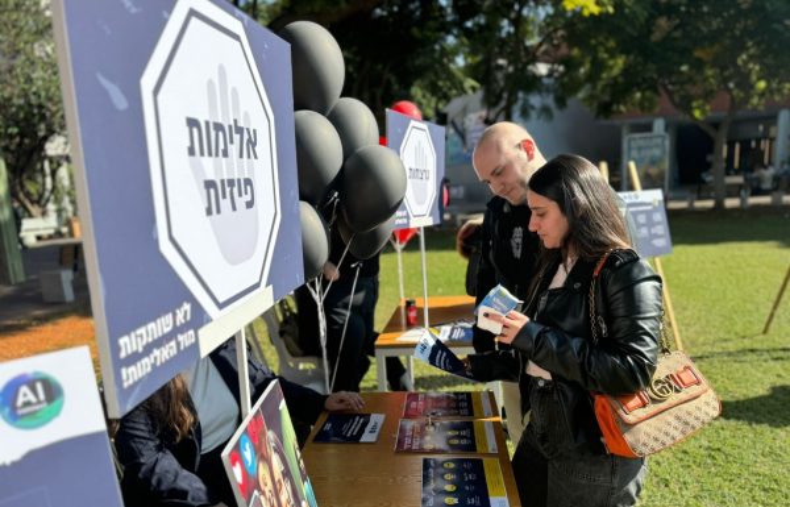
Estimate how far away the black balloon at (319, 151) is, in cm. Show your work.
Edge pixels: (310, 110), (317, 205)
Real span: about 38.3 cm
Apparent span = sqrt((317 - 310)^2 + (205 - 110)^2) = 95 px
Focal length: about 560 px
Distance = focal length * real span / apparent span = 560 * 38.3 / 95 = 225.8 cm
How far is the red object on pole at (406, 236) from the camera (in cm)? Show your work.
Edge pixels: (392, 234), (416, 234)
Real span: about 18.6 cm
Apparent span = 416 - 392 = 24 px
Distance = focal length * real span / apparent span = 560 * 18.6 / 24 = 434.0 cm
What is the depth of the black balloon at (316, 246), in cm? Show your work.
Edge pixels: (306, 201), (312, 280)
Real span: about 30.4 cm
Apparent span = sqrt((312 - 306)^2 + (280 - 201)^2) = 79 px
Distance = focal length * real span / apparent span = 560 * 30.4 / 79 = 215.5 cm
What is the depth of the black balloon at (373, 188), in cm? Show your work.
Edge pixels: (371, 145), (371, 230)
Real span: about 37.6 cm
Apparent span = 230 - 145 = 85 px
Distance = focal length * real span / apparent span = 560 * 37.6 / 85 = 247.7 cm
